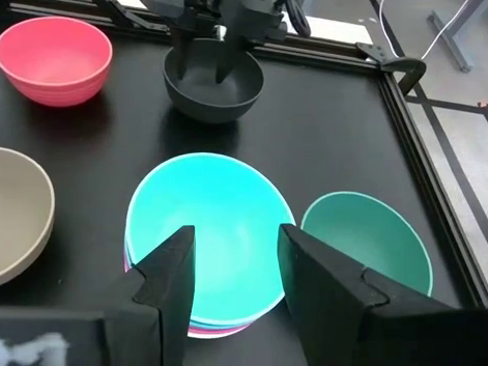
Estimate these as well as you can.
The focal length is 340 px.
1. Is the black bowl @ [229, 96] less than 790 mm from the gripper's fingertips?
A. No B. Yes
B. Yes
